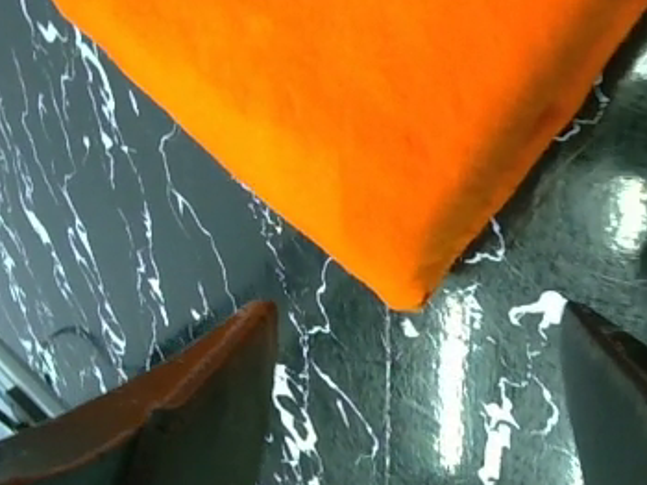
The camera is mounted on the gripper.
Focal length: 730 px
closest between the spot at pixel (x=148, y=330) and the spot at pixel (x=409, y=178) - the spot at pixel (x=409, y=178)
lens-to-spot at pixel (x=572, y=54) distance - 12.7 cm
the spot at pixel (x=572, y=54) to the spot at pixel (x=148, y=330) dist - 29.2 cm
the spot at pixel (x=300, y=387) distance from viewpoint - 28.3 cm
